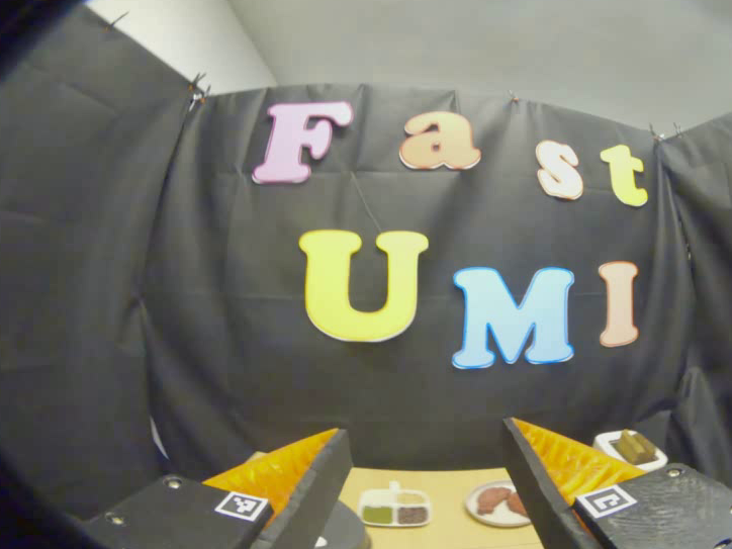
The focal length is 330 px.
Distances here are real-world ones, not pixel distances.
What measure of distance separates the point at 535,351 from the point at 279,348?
29.39 inches

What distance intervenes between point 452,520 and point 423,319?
2.032 ft

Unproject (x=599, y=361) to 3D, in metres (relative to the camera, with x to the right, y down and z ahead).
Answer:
(0.660, 0.293, 0.721)

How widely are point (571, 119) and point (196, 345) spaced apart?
145.6 cm

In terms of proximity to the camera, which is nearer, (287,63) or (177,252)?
(177,252)

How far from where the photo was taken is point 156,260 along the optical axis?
0.965m

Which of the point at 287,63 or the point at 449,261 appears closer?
the point at 449,261

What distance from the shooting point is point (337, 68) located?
1809 mm

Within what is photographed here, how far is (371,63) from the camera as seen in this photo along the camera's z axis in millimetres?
1717

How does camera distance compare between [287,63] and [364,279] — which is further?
[287,63]

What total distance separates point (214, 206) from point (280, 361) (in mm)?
597

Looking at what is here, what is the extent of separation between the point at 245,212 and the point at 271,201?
95 millimetres

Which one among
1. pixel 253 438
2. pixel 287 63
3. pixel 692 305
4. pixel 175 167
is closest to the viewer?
pixel 692 305

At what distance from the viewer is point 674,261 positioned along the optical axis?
60.5 cm

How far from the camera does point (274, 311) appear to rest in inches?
35.99

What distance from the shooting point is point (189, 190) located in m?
0.987

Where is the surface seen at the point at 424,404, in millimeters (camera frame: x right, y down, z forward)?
(154, 425, 843)

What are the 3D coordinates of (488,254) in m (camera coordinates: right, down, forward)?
(0.347, -0.066, 0.866)

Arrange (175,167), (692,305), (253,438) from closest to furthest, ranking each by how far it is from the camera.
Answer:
1. (692,305)
2. (253,438)
3. (175,167)

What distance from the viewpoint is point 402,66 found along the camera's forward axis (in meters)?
1.693

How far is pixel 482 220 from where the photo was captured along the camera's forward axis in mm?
877

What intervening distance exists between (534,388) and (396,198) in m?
0.768

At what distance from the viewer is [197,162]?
1.004m
